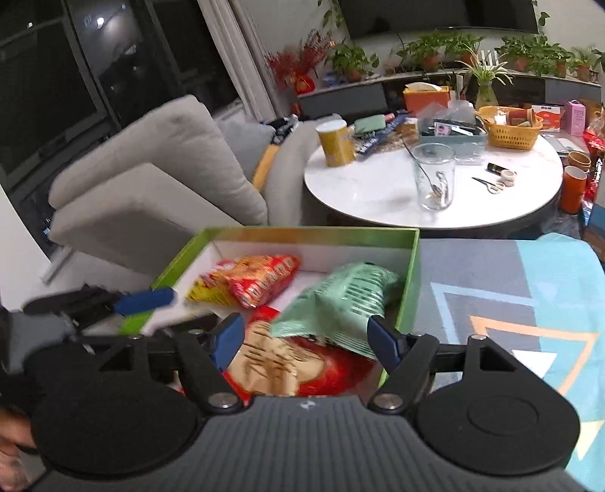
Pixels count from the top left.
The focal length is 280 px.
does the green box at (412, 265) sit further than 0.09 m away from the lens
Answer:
Yes.
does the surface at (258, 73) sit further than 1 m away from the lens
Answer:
Yes.
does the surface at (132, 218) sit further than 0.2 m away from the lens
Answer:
Yes.
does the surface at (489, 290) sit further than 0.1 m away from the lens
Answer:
Yes.
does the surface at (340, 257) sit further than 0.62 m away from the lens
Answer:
No.
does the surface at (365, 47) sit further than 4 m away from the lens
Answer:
No.
